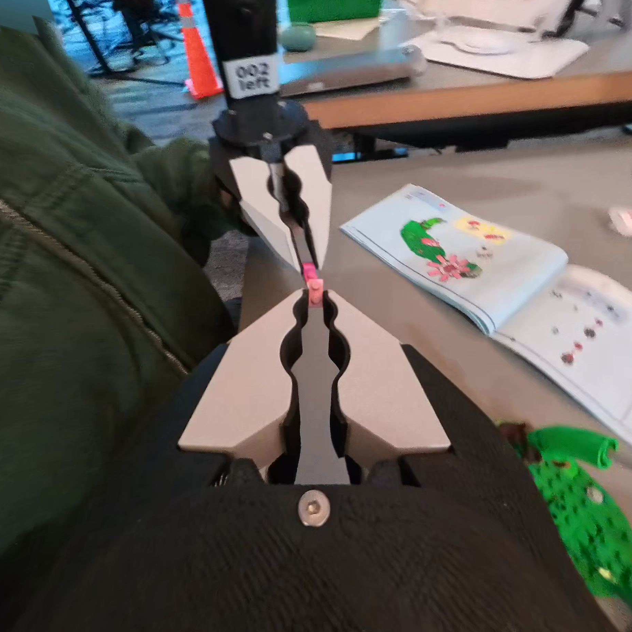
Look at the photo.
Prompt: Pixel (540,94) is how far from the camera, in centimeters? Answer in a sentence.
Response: Pixel (540,94) has a depth from the camera of 34.8 centimeters.

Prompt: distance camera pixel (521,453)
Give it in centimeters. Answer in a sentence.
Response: The z-distance from the camera to pixel (521,453) is 15.7 centimeters.

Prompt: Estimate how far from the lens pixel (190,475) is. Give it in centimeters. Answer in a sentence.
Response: Pixel (190,475) has a depth from the camera of 5.9 centimeters.

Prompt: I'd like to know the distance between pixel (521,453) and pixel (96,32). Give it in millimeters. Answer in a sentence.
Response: Going straight from pixel (521,453) to pixel (96,32) covers 5687 millimeters.

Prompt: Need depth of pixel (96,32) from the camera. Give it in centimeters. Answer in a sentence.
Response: Looking through the camera, pixel (96,32) is about 346.9 centimeters away.

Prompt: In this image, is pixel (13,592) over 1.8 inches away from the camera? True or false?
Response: True.

